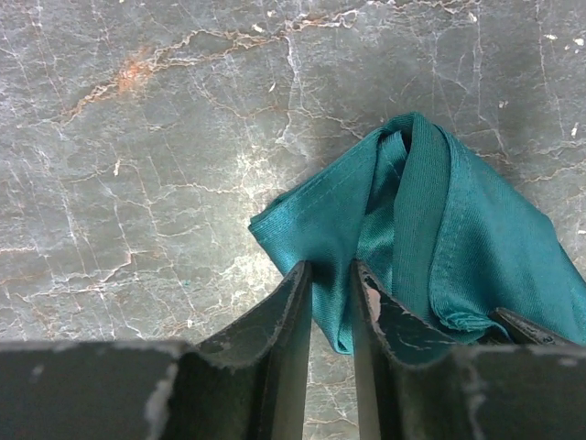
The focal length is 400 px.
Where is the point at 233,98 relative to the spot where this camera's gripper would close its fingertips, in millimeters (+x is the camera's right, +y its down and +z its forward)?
(-37, -66, 8)

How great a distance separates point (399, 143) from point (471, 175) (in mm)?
28

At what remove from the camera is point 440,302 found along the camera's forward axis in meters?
0.12

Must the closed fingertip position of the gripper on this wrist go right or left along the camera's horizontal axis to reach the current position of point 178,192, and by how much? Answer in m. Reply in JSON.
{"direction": "left", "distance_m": 0.060}

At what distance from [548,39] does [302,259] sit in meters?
0.12

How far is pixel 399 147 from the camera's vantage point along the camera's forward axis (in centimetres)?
14.0

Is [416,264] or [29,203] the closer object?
[416,264]

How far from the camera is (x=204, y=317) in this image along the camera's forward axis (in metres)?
0.18

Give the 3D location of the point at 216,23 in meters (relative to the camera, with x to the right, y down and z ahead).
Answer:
(-0.028, -0.073, 0.151)

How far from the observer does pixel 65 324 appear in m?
0.19

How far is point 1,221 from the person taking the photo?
18.0cm

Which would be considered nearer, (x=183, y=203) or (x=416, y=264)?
(x=416, y=264)

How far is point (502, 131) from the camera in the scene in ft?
0.48

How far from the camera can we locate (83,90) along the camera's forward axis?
16.3 centimetres

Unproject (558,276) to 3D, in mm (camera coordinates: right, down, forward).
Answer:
(97, 21, 134)

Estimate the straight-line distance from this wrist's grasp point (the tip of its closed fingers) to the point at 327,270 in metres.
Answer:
0.005

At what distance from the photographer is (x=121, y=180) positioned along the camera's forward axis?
0.555 feet

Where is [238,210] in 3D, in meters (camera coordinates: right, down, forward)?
(-0.022, -0.004, 0.165)

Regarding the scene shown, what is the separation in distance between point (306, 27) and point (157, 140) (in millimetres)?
73

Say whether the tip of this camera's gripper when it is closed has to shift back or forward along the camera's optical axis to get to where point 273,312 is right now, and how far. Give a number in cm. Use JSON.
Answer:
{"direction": "back", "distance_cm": 5.1}

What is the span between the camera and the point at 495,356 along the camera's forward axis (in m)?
0.03

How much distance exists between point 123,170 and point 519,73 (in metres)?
0.16

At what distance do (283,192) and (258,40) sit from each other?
5.8 cm

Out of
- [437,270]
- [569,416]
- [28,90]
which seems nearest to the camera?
[569,416]

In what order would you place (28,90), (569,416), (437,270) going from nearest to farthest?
(569,416), (437,270), (28,90)

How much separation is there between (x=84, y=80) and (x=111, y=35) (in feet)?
0.07

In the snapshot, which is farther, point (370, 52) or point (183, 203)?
point (183, 203)
